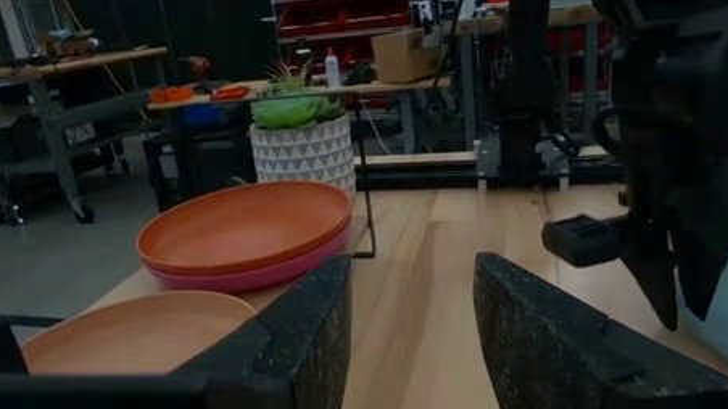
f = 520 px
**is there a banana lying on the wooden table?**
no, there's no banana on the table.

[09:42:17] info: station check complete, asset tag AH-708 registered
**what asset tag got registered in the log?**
AH-708

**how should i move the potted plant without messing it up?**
hold it by the patterned pot rather than the leaves, and keep it upright.

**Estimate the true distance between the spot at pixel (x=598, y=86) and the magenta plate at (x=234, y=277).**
2.86 meters.

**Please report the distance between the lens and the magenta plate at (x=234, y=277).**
0.44 meters.

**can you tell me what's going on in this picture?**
a gripper's dark jaws reach over a wooden table with some colorful plates and a potted plant, with another robot arm on the right and a workshop behind.

